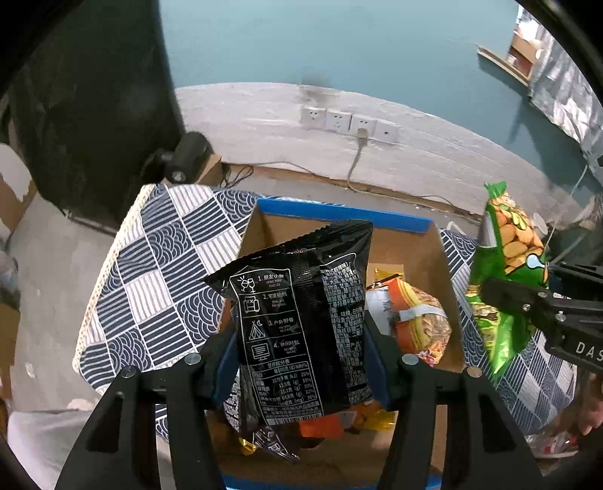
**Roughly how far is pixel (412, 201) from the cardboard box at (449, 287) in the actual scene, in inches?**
32.6 in.

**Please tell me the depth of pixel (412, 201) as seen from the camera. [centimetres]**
91.7 cm.

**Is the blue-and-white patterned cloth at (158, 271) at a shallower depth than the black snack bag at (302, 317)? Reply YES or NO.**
NO.

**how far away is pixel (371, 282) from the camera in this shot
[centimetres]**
33.2 cm.

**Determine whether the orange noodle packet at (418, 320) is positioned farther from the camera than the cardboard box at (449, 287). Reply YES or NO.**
NO.

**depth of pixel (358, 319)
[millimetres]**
101 mm.

